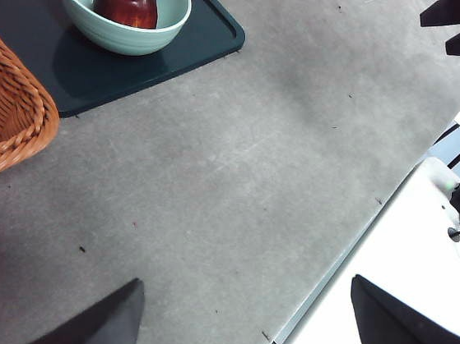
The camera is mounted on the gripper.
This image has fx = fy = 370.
Input: How far must I push the gripper forward so the fingertips line up with the plum seen at <128, 12>?
Output: The plum seen at <128, 12>: 10.5 inches.
Input: lateral delta fingertips to the bowl seen at <120, 37>
Output: I'd say 4.4 inches left.
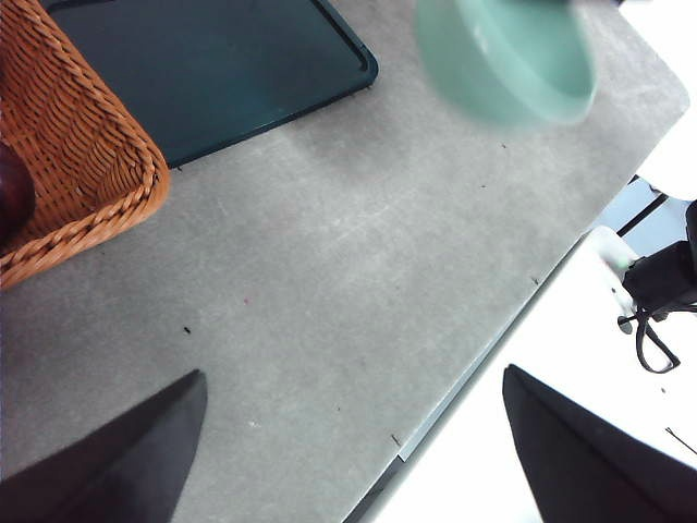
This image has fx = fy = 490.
Input: How far must I push the gripper forward so the fingertips line up with the plum seen at <12, 191>?
Output: The plum seen at <12, 191>: 5.6 inches.
Input: lateral delta fingertips to the plum seen at <12, 191>
Output: I'd say 6.9 inches left.
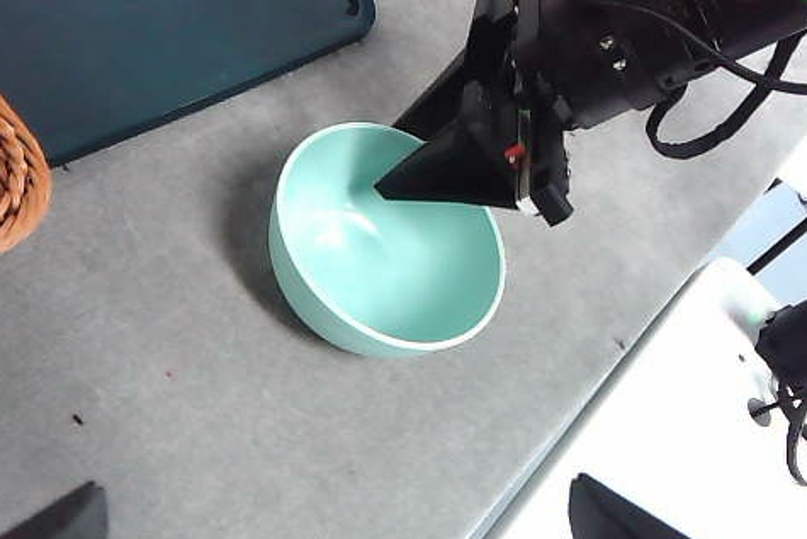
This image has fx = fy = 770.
Input: How far must I push the gripper forward so the fingertips line up with the dark flat tray seen at <124, 7>?
Output: The dark flat tray seen at <124, 7>: 13.3 inches.
Input: lateral delta fingertips to the dark flat tray seen at <124, 7>
Output: I'd say 4.6 inches left.
